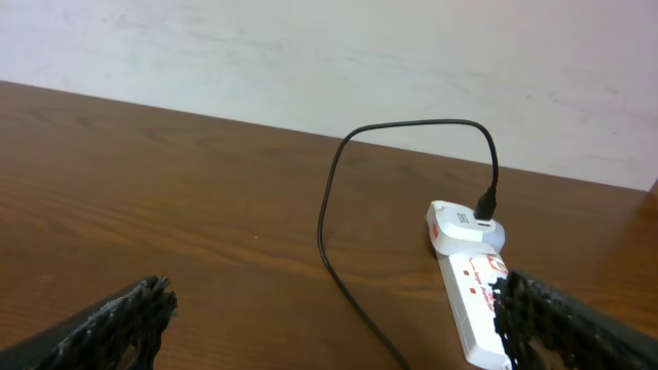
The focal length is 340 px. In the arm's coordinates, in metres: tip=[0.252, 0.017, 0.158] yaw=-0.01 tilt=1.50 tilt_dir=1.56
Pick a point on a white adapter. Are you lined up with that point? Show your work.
White adapter: at (467, 237)
Spot straight below the gripper: below the picture
Gap right in the picture ≈ 0.151 m
Gap up in the picture ≈ 0.198 m
Picture right, in the arm's axes = (cos(yaw), sin(yaw)) = (cos(-0.01), sin(-0.01)) = (1.000, -0.010)
Picture up, in the arm's axes = (-sin(yaw), cos(yaw)) = (0.010, 1.000)
Move = gap right × picture right + gap up × picture up = 0.151 × (1.000, -0.010) + 0.198 × (0.010, 1.000) = (0.153, 0.196) m
Target = tip + move = (0.252, 0.017) + (0.153, 0.196) = (0.405, 0.213) m
Distance to move = √(0.153² + 0.196²) = 0.249 m
Lined up (within 0.02 m)? 0.249 ≥ 0.02, so no
